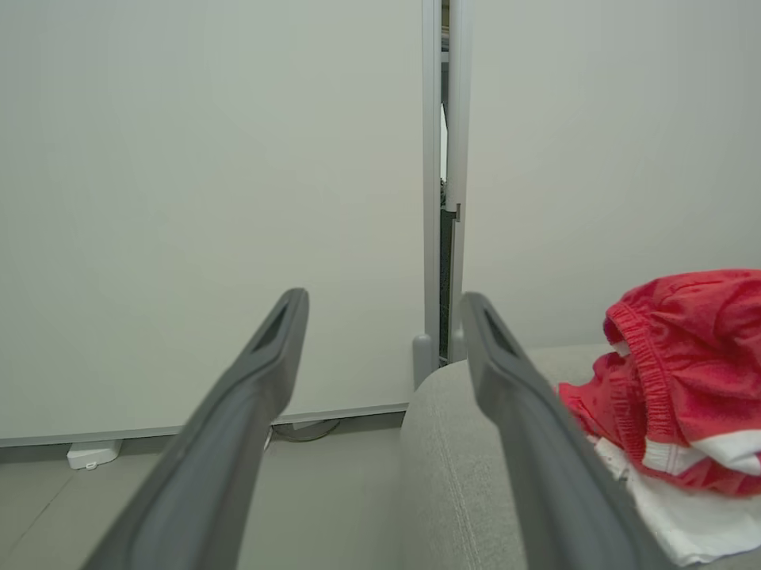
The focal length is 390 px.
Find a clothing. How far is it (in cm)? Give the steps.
Position in the image: (724, 372)
Endpoints: (710, 271), (710, 489)
Span in pixels = 489 - 271 = 218 px
True span ≈ 14.2 cm
Depth = focal length · true span / span in pixels = 390 · 14.2 / 218 = 25.4 cm
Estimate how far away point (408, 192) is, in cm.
68.9
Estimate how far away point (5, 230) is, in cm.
64.2
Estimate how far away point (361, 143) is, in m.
0.653
